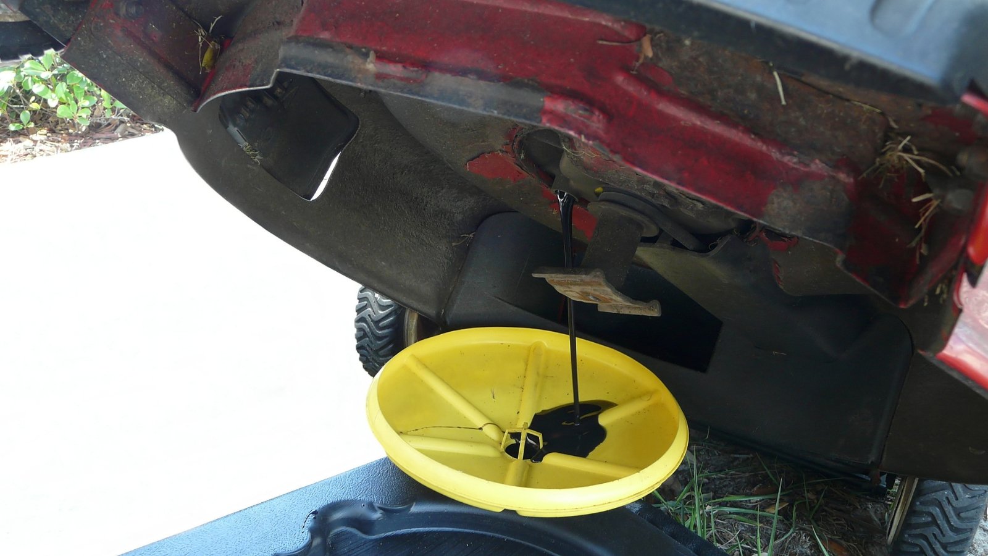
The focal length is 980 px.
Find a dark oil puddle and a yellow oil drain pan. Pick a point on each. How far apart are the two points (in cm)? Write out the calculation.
Dark oil puddle: pixel (563, 432), depth ≈ 144.1 cm
Yellow oil drain pan: pixel (503, 411), depth ≈ 149.7 cm
Gap across the image ≈ 9.1 cm
Depth gap = 149.7 − 144.1 = 5.6 cm
Distance = √(gap across the image² + depth gap²) = √(9.1² + 5.6²) = 10.7 cm
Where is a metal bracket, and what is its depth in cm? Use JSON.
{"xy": [596, 291], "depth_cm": 106.8}
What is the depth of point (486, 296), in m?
1.452
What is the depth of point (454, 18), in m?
0.833
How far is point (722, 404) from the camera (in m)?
1.355
